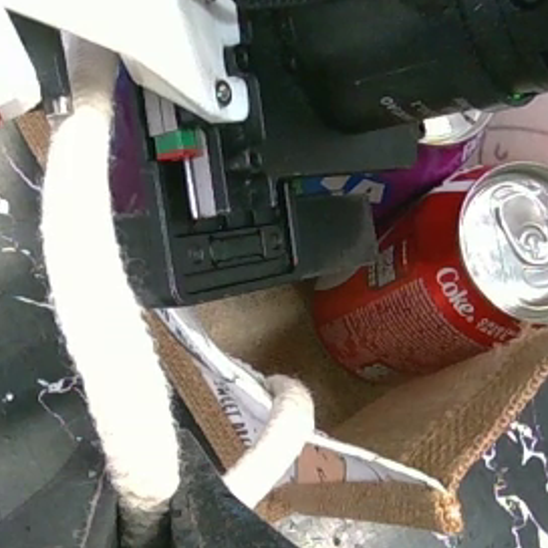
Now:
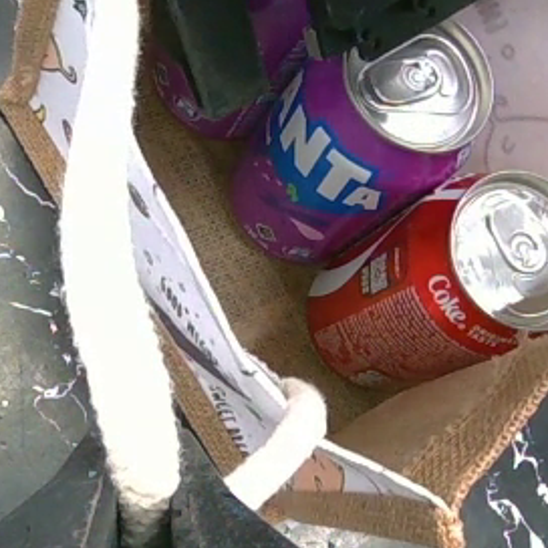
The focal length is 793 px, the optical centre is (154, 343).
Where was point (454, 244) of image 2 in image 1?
[462, 236]
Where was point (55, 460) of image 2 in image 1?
[58, 455]
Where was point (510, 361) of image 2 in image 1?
[512, 349]
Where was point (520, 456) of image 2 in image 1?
[529, 452]
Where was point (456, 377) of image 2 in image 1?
[462, 371]
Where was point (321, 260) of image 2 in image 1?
hidden
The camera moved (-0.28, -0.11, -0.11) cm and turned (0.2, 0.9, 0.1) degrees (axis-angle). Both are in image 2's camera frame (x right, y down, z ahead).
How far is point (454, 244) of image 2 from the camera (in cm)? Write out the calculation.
Match in image 1: (462, 236)
Lens distortion: small
Without the rotation = (462, 236) rotated by (-0.2, -0.9, -0.1) degrees = (447, 239)
Parallax in x = 447 - 454 = -7 px, too small to triangulate
Depth by eye ≈ 24.8 cm
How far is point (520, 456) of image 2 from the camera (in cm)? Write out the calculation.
Match in image 1: (529, 452)
Lens distortion: small
Without the rotation = (529, 452) rotated by (-0.2, -0.9, -0.1) degrees = (514, 453)
Parallax in x = 514 - 520 = -6 px, too small to triangulate
Depth by eye ≈ 36.6 cm
